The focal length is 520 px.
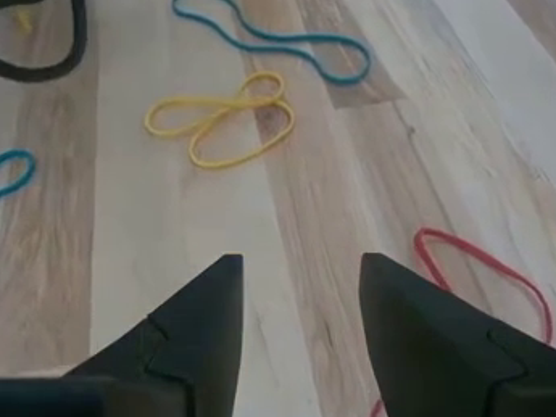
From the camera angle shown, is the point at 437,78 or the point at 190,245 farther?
the point at 437,78

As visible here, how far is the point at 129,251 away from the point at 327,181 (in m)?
0.100

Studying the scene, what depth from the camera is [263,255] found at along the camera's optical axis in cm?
23.5

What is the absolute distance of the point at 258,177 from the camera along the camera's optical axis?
0.854 feet

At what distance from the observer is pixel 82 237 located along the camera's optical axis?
24.4 cm

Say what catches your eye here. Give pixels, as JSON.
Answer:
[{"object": "yellow band", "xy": [218, 119]}, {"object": "red band", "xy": [481, 277]}]

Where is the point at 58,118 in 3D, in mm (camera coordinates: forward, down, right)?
(288, -51, -125)

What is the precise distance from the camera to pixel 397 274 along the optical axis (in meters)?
0.096

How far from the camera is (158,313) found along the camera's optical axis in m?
0.077

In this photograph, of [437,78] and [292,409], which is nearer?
[292,409]

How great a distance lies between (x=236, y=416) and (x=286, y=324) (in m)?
0.040

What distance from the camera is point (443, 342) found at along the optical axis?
0.234 ft

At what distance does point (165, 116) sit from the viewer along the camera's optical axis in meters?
0.286

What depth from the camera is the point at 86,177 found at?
26.4cm

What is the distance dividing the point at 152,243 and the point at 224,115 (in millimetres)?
86

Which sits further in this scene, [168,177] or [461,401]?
[168,177]

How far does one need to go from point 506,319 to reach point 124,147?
19.9cm

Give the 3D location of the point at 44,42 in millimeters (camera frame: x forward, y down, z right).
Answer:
(328, -108, -152)
